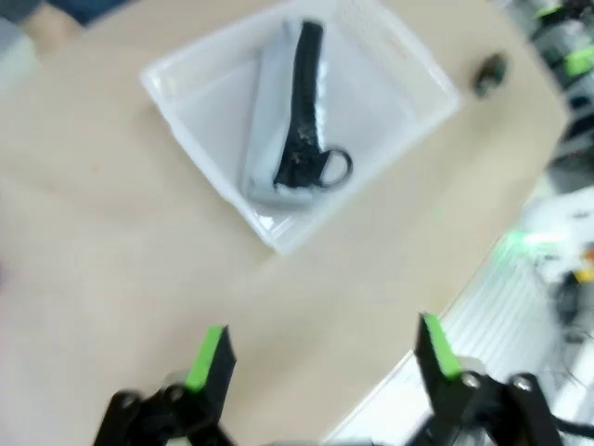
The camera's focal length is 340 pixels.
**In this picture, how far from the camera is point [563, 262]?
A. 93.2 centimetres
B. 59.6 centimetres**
B. 59.6 centimetres

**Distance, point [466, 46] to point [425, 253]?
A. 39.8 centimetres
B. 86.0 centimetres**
A. 39.8 centimetres

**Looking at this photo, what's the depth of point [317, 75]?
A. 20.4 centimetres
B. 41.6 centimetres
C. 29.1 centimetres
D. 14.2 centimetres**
C. 29.1 centimetres

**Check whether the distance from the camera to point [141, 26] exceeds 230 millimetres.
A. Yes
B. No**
A. Yes

